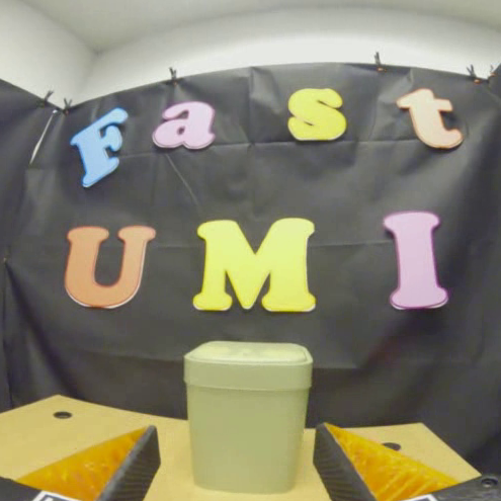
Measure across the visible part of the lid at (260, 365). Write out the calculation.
Real size ≈ 19.0 cm
Endpoints: (184, 365), (311, 365)
Apparent size = 311 - 184 = 127 px
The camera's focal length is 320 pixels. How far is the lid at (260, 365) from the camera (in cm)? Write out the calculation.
Depth = focal length × real size / apparent size = 320 × 19.0 / 127 = 47.9 cm
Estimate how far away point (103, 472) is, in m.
0.098
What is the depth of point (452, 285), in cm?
73.2
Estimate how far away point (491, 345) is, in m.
0.687
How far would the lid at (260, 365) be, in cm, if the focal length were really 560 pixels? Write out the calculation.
Depth = focal length × real size / apparent size = 560 × 19.0 / 127 = 83.8 cm
